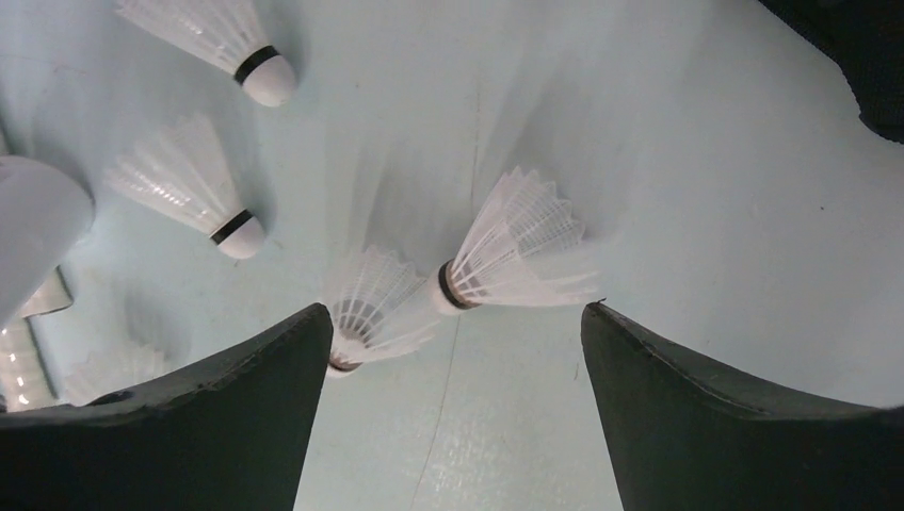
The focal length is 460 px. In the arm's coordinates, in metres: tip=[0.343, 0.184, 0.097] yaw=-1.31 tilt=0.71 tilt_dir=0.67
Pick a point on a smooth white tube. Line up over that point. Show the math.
Smooth white tube: pixel (45, 202)
Spot straight below the gripper: (504, 260)
Gap right in the image: about -0.297 m
Gap up in the image: about 0.021 m
Image right, in the arm's axes = (cos(yaw), sin(yaw)) = (cos(-1.31), sin(-1.31)) = (0.258, -0.966)
Image up, in the arm's axes = (-sin(yaw), cos(yaw)) = (0.966, 0.258)
Move = gap right * image right + gap up * image up = -0.297 * (0.258, -0.966) + 0.021 * (0.966, 0.258) = (-0.056, 0.292) m
Goal = tip + move = (0.343, 0.184) + (-0.056, 0.292) = (0.287, 0.476) m
Distance to move = sqrt((-0.056)^2 + 0.292^2) = 0.297 m
Lined up before the move (within 0.02 m)? 0.297 >= 0.02, so no
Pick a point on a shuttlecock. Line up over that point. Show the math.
Shuttlecock: pixel (211, 27)
Spot straight below the gripper: (504, 260)
Gap right in the image: about -0.138 m
Gap up in the image: about 0.109 m
Image right, in the arm's axes = (cos(yaw), sin(yaw)) = (cos(-1.31), sin(-1.31)) = (0.258, -0.966)
Image up, in the arm's axes = (-sin(yaw), cos(yaw)) = (0.966, 0.258)
Move = gap right * image right + gap up * image up = -0.138 * (0.258, -0.966) + 0.109 * (0.966, 0.258) = (0.070, 0.161) m
Goal = tip + move = (0.343, 0.184) + (0.070, 0.161) = (0.413, 0.345) m
Distance to move = sqrt(0.070^2 + 0.161^2) = 0.176 m
Lined up before the move (within 0.02 m)? 0.176 >= 0.02, so no
